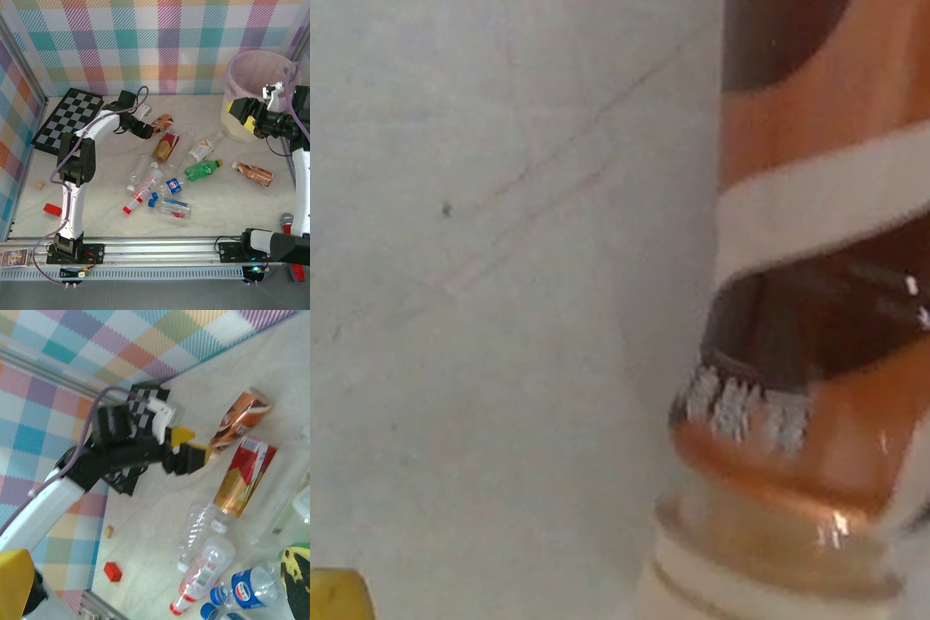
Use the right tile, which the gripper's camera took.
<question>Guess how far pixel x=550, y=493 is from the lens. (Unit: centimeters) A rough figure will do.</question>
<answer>About 15 cm from the camera.</answer>
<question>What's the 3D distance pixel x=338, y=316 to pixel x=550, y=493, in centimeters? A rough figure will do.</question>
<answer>Somewhere around 4 cm.</answer>
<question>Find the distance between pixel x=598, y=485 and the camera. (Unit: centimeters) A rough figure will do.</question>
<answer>15 cm.</answer>
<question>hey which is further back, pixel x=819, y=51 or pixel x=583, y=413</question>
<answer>Pixel x=583, y=413, it's more distant.</answer>
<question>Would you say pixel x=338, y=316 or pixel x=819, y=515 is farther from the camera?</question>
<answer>It's pixel x=338, y=316.</answer>
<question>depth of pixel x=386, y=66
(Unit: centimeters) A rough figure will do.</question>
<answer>Depth: 15 cm.</answer>
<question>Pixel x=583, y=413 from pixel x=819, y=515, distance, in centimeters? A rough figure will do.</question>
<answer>5 cm or so.</answer>
